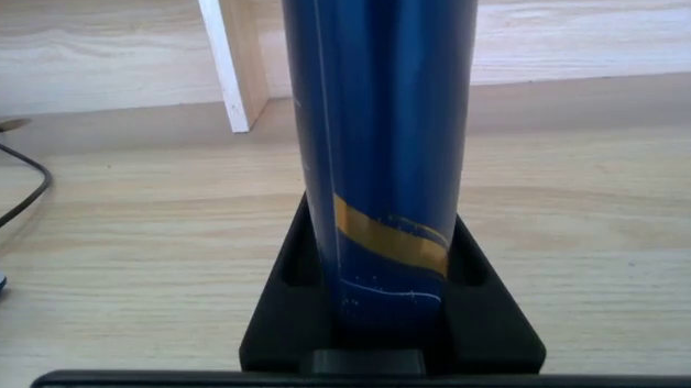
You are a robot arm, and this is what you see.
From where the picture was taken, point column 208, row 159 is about 32.6 centimetres away.
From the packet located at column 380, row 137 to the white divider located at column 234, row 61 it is 33.4 centimetres.
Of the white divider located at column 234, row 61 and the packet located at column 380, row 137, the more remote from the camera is the white divider.
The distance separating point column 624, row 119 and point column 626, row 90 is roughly 7.8 centimetres.
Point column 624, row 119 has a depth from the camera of 32.3 centimetres.
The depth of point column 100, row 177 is 31.7 centimetres.
